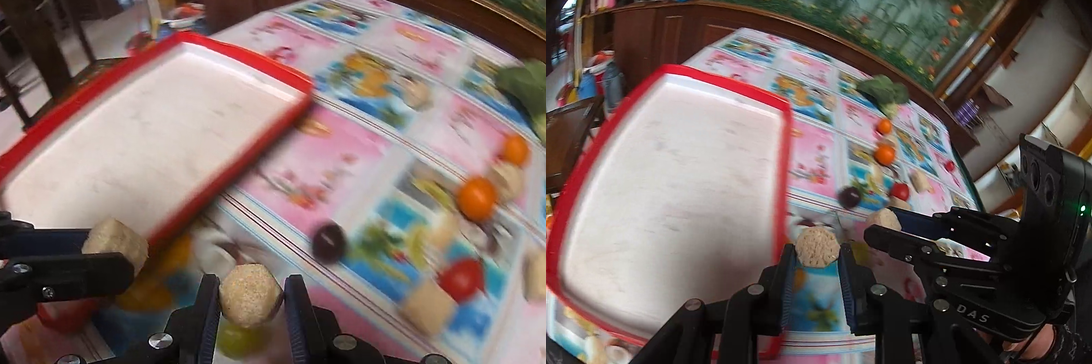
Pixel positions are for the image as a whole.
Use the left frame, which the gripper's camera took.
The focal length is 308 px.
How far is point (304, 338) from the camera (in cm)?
8.2
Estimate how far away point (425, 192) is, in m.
0.215
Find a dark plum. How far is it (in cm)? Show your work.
Pixel: (329, 239)
Opposite edges: (325, 222), (332, 264)
Size in the image = √((332 − 325)² + (264 − 222)²) = 43 px
True size ≈ 2.7 cm
Distance from the camera = focal length × true size / size in the image = 308 × 2.7 / 43 = 19.3 cm
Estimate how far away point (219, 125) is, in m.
0.270
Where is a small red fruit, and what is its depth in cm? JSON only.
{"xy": [462, 279], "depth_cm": 14.8}
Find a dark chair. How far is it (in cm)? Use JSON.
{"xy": [17, 35], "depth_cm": 64.3}
